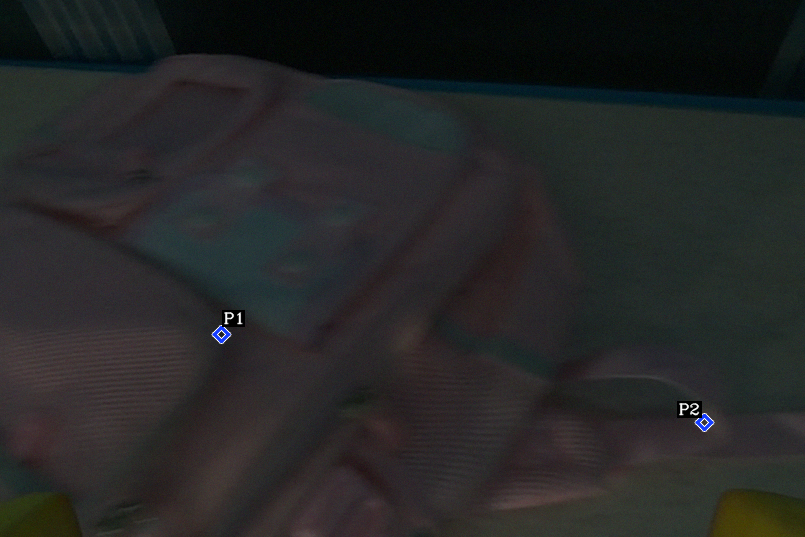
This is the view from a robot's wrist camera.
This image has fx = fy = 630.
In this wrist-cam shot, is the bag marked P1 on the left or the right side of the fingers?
left
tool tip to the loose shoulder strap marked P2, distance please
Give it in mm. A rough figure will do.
roughly 287 millimeters
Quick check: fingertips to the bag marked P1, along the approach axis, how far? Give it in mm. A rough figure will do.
roughly 163 millimeters
